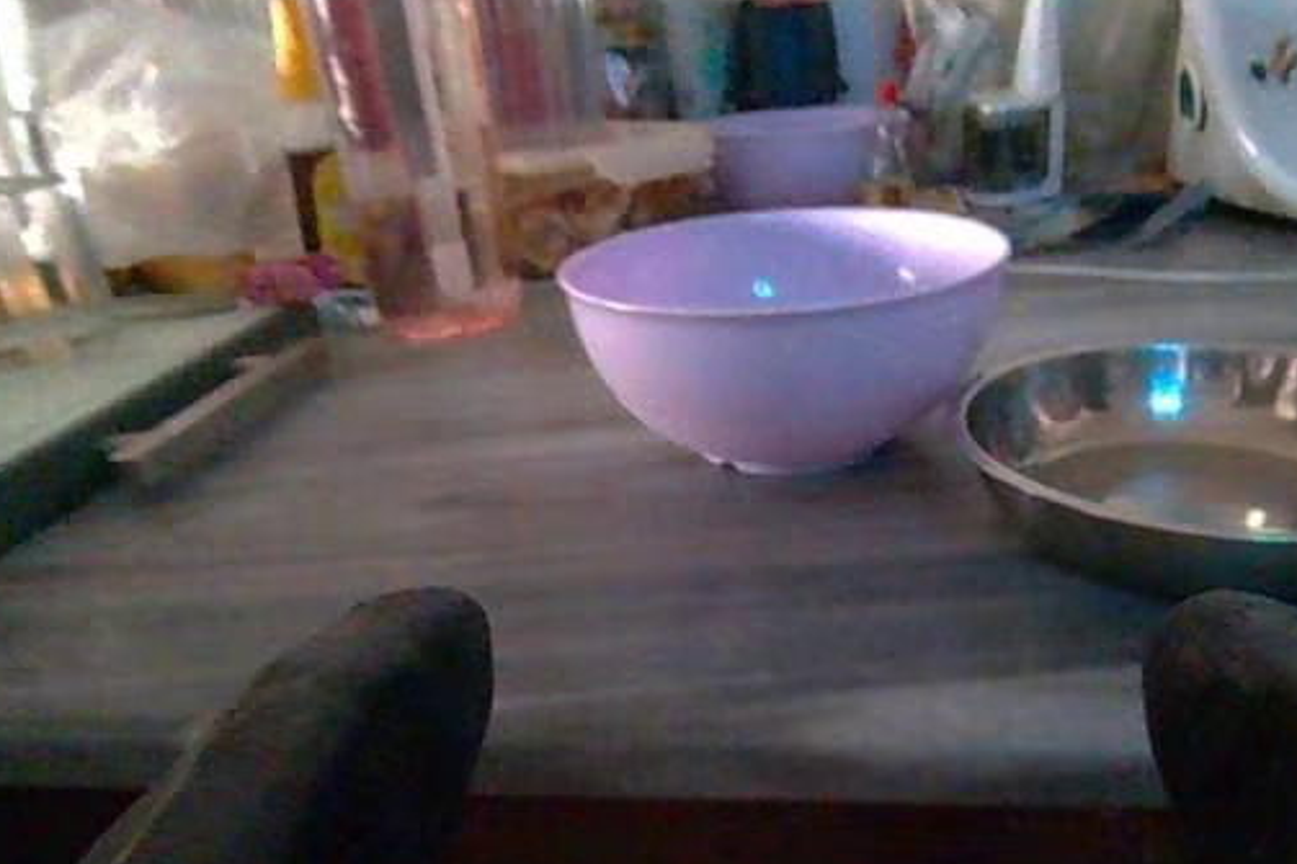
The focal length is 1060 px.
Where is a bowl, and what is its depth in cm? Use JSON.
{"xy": [777, 341], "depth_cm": 27.4}
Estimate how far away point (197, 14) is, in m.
0.556
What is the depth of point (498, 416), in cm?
40.5
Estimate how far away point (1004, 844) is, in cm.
21.7
